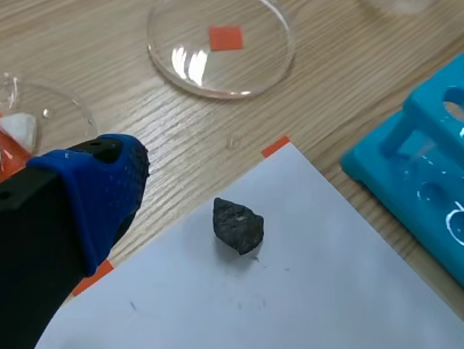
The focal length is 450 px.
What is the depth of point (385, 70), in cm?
29.9
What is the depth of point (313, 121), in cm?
26.8
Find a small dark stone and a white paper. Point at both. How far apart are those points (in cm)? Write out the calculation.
Small dark stone: at (237, 227), depth ~ 20.9 cm
White paper: at (285, 330), depth ~ 20.7 cm
Gap in the image plane ~ 5.2 cm
Depth gap = 20.9 - 20.7 = 0.2 cm
Distance = sqrt(gap in the image plane**2 + depth gap**2) = sqrt(5.2**2 + 0.2**2) = 5.2 cm
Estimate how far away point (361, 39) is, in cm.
30.8
